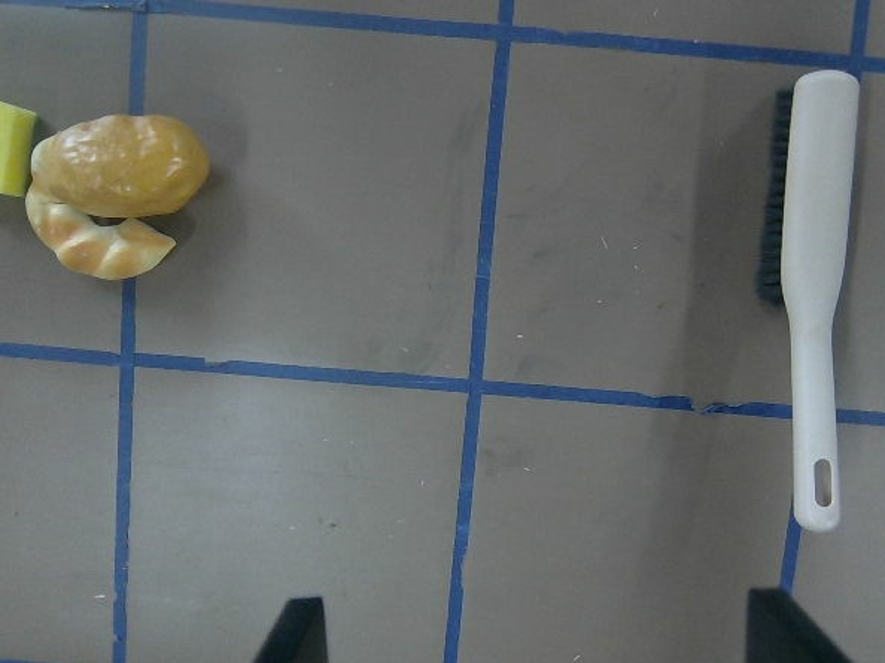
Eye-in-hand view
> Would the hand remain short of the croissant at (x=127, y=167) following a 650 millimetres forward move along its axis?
no
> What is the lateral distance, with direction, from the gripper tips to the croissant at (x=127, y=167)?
Just about 22.6 centimetres to the left.
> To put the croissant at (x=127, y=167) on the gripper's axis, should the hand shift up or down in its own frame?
It's up in the gripper's frame.
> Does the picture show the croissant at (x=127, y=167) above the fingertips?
Yes.
